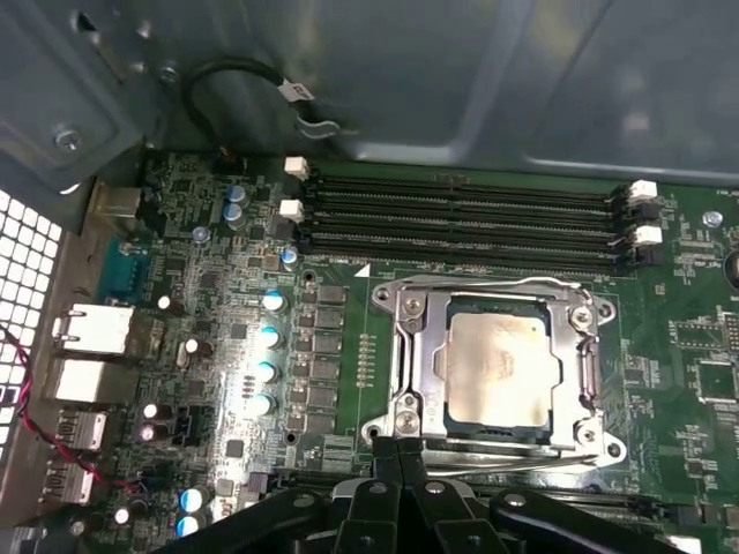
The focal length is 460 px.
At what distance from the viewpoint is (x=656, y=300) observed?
19.4cm

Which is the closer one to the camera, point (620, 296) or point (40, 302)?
point (40, 302)

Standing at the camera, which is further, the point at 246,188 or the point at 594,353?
the point at 246,188

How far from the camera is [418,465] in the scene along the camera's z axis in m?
0.129

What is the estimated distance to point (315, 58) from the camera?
158 mm

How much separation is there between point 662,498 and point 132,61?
0.245 m

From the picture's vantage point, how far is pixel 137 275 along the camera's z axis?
7.58 inches

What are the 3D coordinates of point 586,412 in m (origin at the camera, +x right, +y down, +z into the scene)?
(0.085, 0.051, 0.177)

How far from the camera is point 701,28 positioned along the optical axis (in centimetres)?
13.1

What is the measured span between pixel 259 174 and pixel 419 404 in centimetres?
12.4

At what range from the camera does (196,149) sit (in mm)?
211

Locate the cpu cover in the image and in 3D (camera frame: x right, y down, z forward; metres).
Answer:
(426, 347), at (0.024, 0.026, 0.183)

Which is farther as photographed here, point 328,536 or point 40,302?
point 40,302

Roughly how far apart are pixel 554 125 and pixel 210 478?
0.192 m

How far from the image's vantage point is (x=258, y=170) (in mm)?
210

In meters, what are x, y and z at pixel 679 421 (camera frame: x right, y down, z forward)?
(0.125, 0.056, 0.181)

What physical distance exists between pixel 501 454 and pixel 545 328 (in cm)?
5.3

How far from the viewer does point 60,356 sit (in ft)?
0.522
